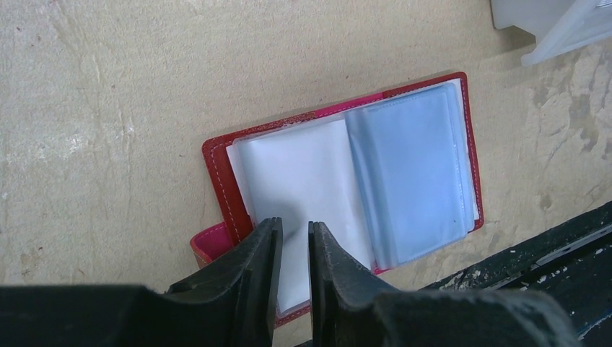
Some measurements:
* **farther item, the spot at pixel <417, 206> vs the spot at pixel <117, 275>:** the spot at pixel <417, 206>
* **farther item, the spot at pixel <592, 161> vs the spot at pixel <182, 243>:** the spot at pixel <592, 161>
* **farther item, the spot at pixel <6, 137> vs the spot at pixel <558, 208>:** the spot at pixel <558, 208>
